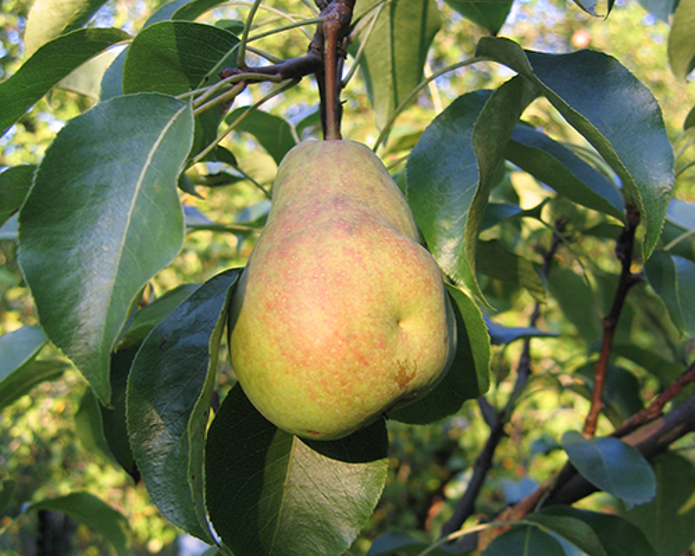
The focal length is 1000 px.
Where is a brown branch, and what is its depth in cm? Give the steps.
Position in the image: (612, 319)
Edges: (590, 435), (634, 210)
Size in the image = sqrt((634 - 590)**2 + (435 - 210)**2) = 229 px
Actual size ~ 11.7 cm
Distance from the camera = focal length * actual size / size in the image = 1000 * 11.7 / 229 = 51.1 cm
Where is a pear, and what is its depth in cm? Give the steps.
Position in the image: (338, 299)
Edges: (335, 438), (341, 141)
Size in the image = sqrt((341 - 335)**2 + (438 - 141)**2) = 297 px
Actual size ~ 9.6 cm
Distance from the camera = focal length * actual size / size in the image = 1000 * 9.6 / 297 = 32.3 cm
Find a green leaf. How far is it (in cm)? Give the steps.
Position in the image: (103, 221)
Edges: (67, 355), (139, 96)
Size in the image = sqrt((139 - 67)**2 + (355 - 96)**2) = 269 px
Actual size ~ 8.2 cm
Distance from the camera = focal length * actual size / size in the image = 1000 * 8.2 / 269 = 30.5 cm
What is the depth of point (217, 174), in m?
0.55
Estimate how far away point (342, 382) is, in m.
0.31
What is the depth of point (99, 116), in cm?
33.0
